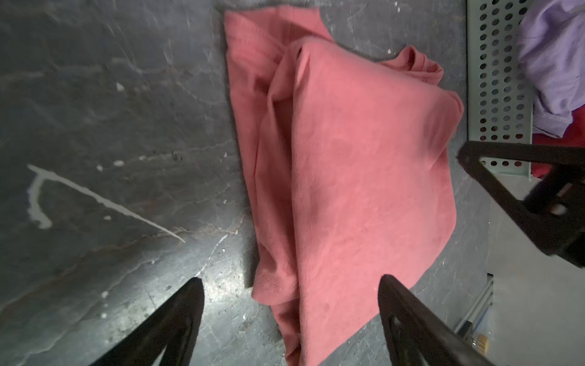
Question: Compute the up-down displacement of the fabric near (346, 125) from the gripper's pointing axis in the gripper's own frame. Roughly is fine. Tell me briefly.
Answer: Estimate: 0.06 m up.

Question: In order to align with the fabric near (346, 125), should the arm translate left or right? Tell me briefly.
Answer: Right, that's it.

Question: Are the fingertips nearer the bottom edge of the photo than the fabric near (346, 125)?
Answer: Yes.

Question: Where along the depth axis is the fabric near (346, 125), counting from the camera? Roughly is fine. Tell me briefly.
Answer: I'd say 0.13 m.

